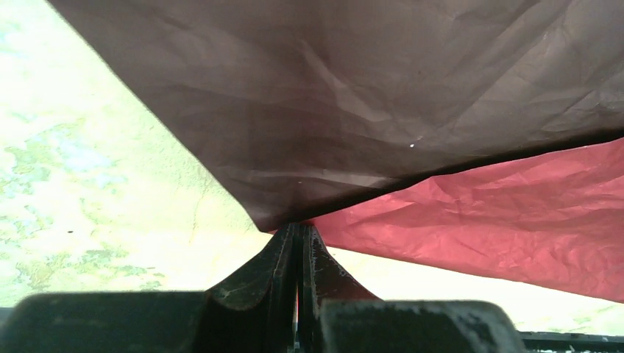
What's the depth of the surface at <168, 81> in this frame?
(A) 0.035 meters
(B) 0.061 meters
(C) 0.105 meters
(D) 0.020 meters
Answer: (C) 0.105 meters
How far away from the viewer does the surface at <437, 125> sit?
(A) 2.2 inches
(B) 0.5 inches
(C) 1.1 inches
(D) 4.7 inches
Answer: (D) 4.7 inches
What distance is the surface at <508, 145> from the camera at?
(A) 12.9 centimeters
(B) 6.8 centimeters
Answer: (A) 12.9 centimeters
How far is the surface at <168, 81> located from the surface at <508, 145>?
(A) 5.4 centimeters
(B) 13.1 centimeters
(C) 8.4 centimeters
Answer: (B) 13.1 centimeters
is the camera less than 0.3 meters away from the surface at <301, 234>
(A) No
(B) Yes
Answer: (B) Yes
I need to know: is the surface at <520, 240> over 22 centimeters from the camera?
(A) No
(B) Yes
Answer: (A) No
